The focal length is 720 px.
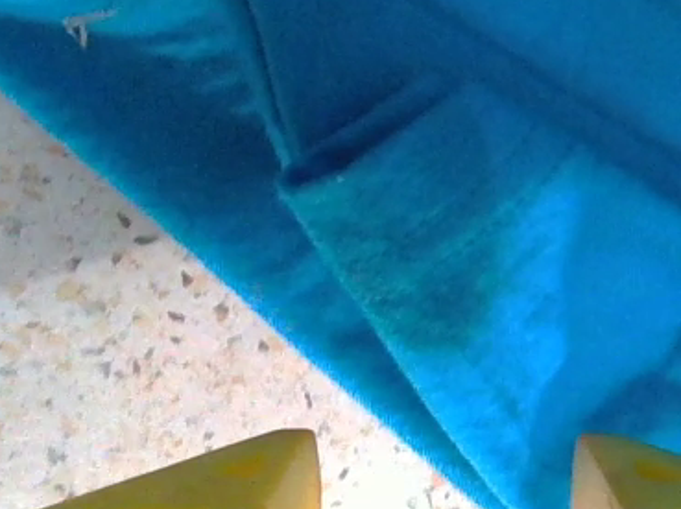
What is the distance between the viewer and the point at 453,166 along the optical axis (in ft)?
0.396

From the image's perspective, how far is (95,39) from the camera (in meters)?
0.109

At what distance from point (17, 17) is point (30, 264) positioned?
0.037 m

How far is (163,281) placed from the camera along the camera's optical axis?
0.124m

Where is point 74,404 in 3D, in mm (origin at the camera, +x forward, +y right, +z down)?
(125, -43, 24)

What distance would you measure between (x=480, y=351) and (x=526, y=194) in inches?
1.13

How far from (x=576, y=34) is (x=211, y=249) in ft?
0.252

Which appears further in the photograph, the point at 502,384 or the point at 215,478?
the point at 502,384

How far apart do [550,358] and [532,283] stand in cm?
1.5

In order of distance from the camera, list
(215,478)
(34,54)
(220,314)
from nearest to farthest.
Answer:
(215,478) → (34,54) → (220,314)

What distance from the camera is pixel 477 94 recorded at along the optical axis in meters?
0.121

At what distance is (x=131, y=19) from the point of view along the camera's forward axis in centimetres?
10.9

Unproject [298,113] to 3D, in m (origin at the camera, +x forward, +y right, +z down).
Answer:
(0.118, -0.007, -0.023)

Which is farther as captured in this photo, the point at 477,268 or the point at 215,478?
the point at 477,268

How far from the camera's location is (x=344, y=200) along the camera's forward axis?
0.115 m

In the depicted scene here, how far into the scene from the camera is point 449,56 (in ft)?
0.402

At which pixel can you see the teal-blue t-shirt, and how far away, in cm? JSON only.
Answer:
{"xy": [584, 43], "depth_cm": 12.9}

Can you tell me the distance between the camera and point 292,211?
118 mm
